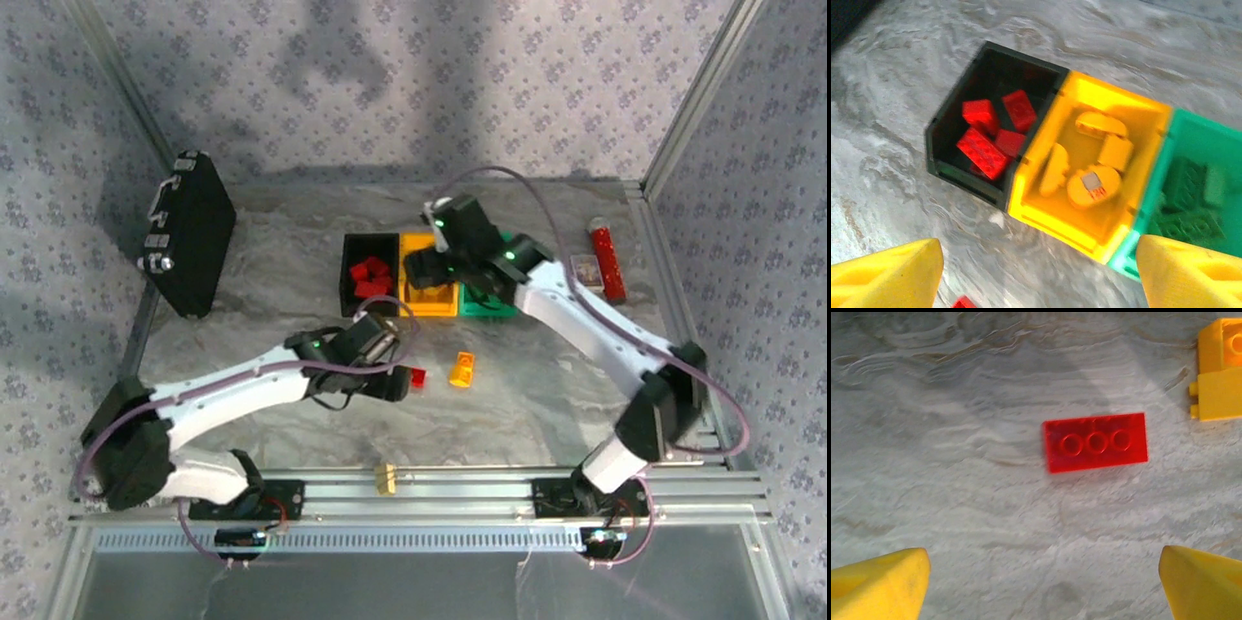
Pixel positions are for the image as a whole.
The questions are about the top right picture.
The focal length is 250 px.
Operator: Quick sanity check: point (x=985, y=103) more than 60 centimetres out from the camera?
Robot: No
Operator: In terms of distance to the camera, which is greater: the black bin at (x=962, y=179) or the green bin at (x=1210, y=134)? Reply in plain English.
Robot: The black bin, by depth.
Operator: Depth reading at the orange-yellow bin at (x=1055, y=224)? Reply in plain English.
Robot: The depth is 27.5 centimetres.
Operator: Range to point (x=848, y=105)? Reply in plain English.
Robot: Close to 40.3 centimetres.
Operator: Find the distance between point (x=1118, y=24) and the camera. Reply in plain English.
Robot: Point (x=1118, y=24) sits about 40.7 centimetres away.
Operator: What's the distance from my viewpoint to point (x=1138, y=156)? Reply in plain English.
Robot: The camera is 28.2 centimetres from point (x=1138, y=156).
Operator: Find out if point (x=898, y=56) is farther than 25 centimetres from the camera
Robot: Yes
